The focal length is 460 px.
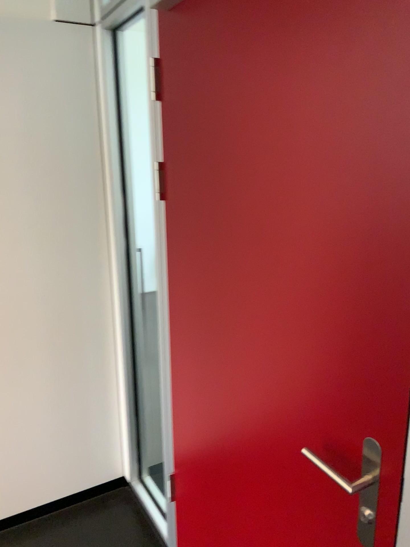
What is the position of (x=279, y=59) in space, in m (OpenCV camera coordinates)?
(0.15, -0.42, 0.92)

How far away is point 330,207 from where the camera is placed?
83 centimetres

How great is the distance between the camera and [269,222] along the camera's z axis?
3.26ft

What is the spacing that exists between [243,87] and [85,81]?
1.05 m

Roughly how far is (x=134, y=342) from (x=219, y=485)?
0.85 metres

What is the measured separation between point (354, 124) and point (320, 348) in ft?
1.41

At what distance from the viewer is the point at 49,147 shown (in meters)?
1.83

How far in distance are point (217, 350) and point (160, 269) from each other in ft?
2.10

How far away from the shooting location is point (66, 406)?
2088 millimetres

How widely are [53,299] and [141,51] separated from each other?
1068 millimetres

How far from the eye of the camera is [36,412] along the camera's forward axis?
2.02 m

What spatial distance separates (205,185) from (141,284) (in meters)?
0.91

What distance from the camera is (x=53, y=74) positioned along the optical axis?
179 centimetres

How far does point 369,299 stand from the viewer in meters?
0.78

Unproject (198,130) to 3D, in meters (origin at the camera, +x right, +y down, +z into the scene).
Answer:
(-0.02, -0.37, 1.24)

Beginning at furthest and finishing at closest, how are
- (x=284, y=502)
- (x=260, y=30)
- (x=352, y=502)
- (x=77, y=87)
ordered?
(x=77, y=87) → (x=284, y=502) → (x=260, y=30) → (x=352, y=502)

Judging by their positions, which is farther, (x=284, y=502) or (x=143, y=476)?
(x=143, y=476)

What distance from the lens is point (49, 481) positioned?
2117mm

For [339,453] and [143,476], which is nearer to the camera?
[339,453]

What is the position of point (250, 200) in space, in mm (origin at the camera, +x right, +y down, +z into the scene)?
(106, -154, 1055)

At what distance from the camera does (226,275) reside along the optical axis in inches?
46.7

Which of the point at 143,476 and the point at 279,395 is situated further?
the point at 143,476

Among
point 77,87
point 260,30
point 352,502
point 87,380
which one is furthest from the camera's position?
point 87,380
